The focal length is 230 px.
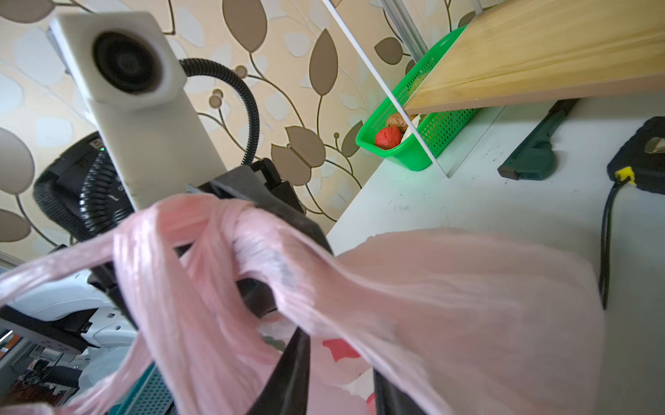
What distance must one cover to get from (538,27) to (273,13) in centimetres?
54.9

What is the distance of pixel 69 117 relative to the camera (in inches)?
18.19

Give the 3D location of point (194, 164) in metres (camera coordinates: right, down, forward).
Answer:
(-0.083, -0.020, 0.131)

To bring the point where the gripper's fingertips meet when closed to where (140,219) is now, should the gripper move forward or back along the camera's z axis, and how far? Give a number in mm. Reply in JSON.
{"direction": "back", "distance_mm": 22}

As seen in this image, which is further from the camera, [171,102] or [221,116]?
[221,116]

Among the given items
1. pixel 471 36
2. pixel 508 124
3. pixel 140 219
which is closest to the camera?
pixel 140 219

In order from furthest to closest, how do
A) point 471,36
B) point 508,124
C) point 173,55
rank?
point 508,124, point 471,36, point 173,55

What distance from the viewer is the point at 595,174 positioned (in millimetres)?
279

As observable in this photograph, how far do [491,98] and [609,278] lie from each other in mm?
196

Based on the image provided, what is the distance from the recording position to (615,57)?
0.540ft

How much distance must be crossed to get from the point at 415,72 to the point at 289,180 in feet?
1.49

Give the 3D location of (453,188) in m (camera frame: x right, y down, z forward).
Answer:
(0.204, -0.022, 0.424)

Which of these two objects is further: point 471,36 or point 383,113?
point 383,113

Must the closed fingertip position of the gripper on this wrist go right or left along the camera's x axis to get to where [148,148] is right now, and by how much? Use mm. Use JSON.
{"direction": "left", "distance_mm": 92}

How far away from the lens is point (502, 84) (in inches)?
9.29

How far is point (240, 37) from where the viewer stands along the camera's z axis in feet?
1.79

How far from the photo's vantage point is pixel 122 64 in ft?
0.31

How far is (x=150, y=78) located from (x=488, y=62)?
13.02 inches

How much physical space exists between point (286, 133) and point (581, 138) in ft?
1.89

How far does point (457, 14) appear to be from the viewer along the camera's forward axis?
581 millimetres

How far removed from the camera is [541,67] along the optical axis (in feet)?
0.69

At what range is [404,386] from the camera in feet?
0.20

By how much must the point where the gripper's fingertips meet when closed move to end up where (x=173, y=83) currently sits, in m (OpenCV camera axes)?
(-0.076, -0.101, 0.012)

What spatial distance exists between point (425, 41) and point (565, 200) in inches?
24.12

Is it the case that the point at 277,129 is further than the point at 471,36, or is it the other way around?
the point at 277,129

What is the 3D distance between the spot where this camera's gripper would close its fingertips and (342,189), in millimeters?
642

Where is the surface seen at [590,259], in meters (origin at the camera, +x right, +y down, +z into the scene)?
(0.254, 0.055, 0.237)
